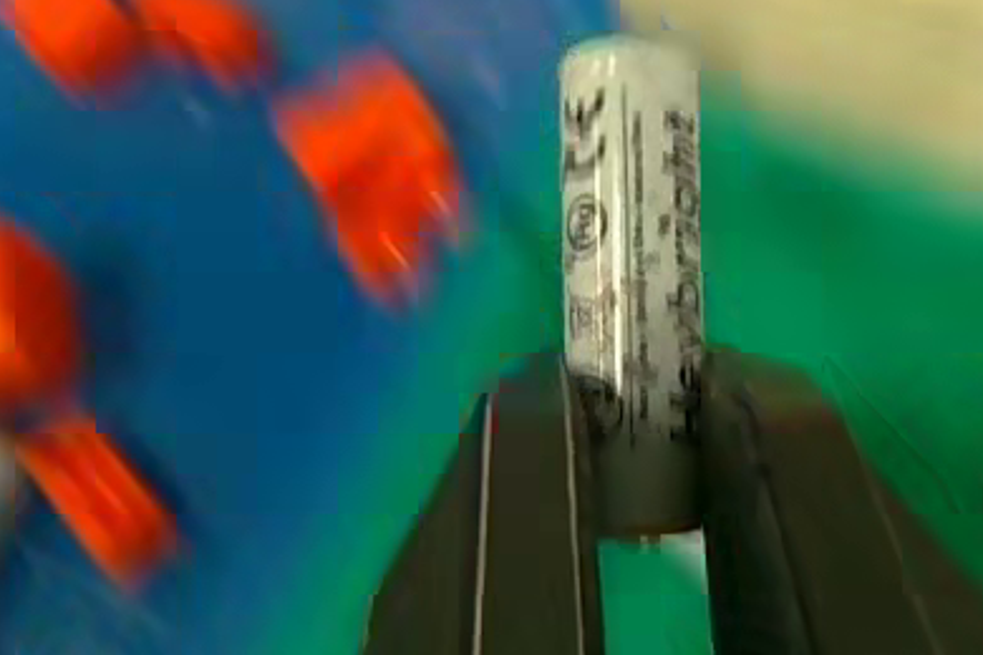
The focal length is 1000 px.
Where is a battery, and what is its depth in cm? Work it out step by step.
Location: (626, 248)
Endpoints: (628, 38), (639, 537)
Apparent size = sqrt((639 - 628)**2 + (537 - 38)**2) = 499 px
Physical size ~ 4.9 cm
Distance = focal length * physical size / apparent size = 1000 * 4.9 / 499 = 9.8 cm
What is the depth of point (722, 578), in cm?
8.2
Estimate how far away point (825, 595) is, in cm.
6.2
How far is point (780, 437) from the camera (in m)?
0.074
